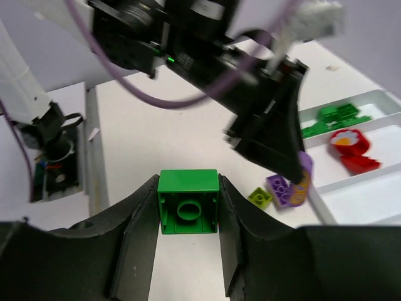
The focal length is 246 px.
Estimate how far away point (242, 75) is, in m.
0.243
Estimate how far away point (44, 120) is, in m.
0.471
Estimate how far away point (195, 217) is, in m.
0.130
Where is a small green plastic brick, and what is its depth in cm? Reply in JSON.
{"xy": [189, 184], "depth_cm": 12.7}
